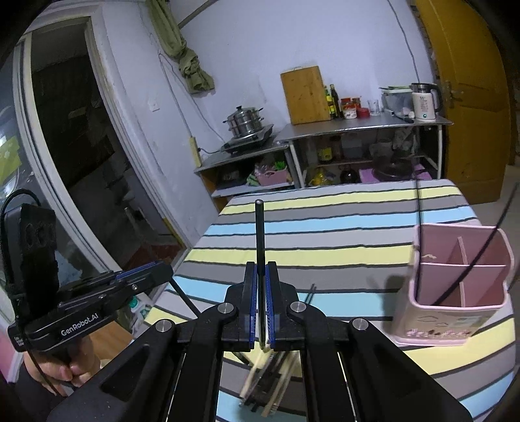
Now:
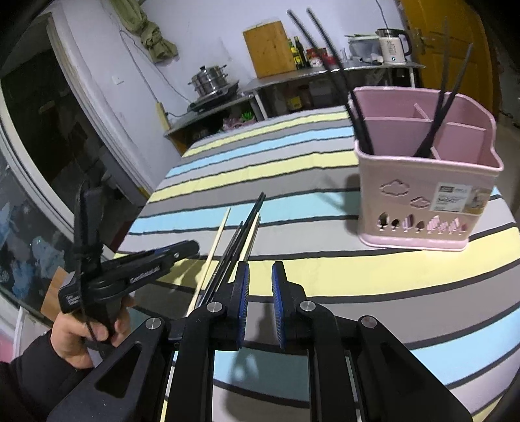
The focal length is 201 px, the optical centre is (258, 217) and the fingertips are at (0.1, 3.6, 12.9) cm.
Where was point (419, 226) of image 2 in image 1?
[436, 334]
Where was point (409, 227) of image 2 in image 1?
[428, 334]
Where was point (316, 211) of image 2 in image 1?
[360, 310]
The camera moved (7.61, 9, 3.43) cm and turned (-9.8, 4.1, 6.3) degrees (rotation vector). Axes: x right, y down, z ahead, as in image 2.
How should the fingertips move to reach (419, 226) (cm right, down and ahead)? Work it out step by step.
Same point in image 1: (436, 334)
Lens distortion: too large to triangulate
Depth ≈ 14.8 cm
Right of the camera ≈ 15.7 cm
Down from the camera ≈ 0.8 cm
From the fingertips = (right, down, depth) - fingertips = (15.7, 0.8, 14.8) - (0.1, 3.6, 12.9) = (15.6, -2.8, 1.9) cm
Between the fingers? no
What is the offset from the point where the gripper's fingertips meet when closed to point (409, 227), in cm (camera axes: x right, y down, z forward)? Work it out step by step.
Same point in image 1: (428, 334)
Lens distortion: too large to triangulate
Depth ≈ 15.6 cm
Right of the camera ≈ 14.8 cm
Down from the camera ≈ 0.9 cm
From the fingertips = (right, down, depth) - fingertips = (14.8, 0.9, 15.6) - (0.1, 3.6, 12.9) = (14.7, -2.7, 2.7) cm
Between the fingers? no
